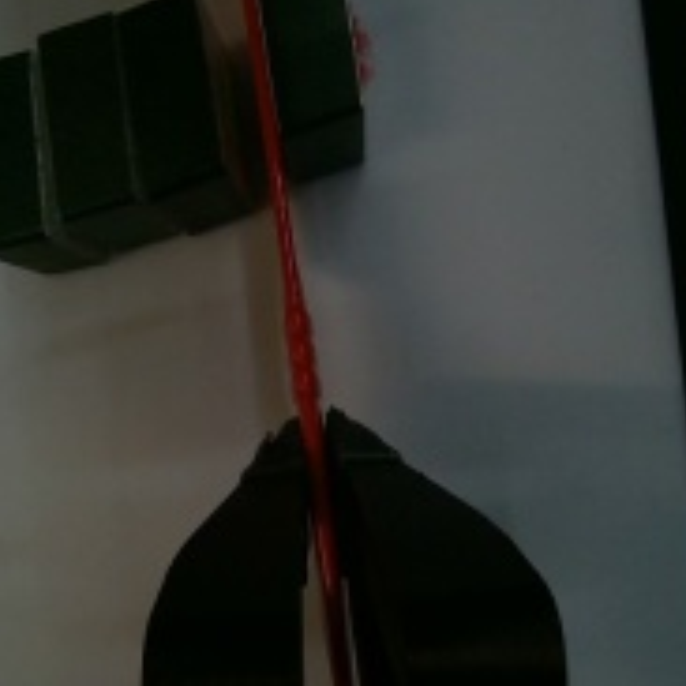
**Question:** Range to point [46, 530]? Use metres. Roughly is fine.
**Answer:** Approximately 0.17 metres

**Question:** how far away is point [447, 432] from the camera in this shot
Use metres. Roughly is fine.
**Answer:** Approximately 0.17 metres

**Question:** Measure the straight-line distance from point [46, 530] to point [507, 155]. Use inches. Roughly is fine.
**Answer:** Approximately 6 inches

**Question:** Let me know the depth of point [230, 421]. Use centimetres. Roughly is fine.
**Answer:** Approximately 17 centimetres

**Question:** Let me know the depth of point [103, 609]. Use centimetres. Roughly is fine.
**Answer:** Approximately 17 centimetres

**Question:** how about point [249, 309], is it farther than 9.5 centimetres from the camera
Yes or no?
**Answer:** Yes

